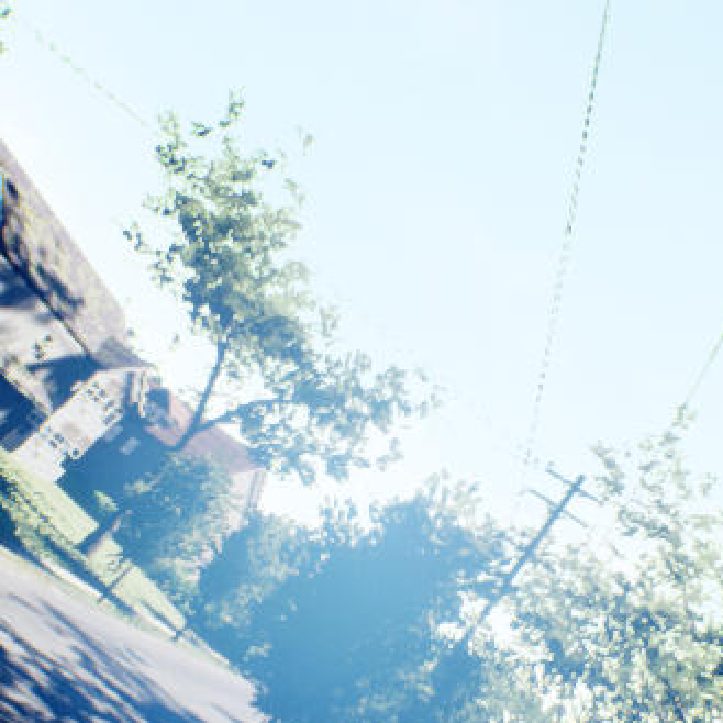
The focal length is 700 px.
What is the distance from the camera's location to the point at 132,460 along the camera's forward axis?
53.4m

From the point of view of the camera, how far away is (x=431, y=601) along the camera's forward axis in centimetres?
990

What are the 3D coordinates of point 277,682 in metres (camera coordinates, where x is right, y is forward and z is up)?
(-1.16, 9.35, -4.53)

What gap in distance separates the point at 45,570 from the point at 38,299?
19634 mm

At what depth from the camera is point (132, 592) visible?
3392cm

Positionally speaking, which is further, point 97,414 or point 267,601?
point 97,414

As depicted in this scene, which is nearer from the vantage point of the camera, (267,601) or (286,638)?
(286,638)

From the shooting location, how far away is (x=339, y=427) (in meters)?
37.9

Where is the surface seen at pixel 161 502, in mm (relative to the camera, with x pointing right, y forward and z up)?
(-7104, 25516, -5308)

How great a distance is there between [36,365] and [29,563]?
20.7 metres

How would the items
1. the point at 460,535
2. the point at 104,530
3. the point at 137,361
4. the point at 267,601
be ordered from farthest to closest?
the point at 137,361
the point at 267,601
the point at 104,530
the point at 460,535

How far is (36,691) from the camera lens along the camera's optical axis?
428 inches

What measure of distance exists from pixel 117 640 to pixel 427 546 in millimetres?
13557

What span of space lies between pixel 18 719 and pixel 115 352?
1425 inches

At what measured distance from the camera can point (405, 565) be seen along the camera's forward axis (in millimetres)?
9751

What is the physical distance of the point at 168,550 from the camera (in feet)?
78.7

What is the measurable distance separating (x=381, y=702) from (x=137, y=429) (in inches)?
1912

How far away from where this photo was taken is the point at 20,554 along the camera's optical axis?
21.2m

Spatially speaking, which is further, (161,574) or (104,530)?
(161,574)

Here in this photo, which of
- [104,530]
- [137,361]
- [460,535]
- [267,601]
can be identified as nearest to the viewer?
[460,535]

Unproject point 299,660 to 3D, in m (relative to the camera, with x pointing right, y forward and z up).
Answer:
(-0.77, 8.49, -3.83)

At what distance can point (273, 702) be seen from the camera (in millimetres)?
9018

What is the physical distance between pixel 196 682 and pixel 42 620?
986cm
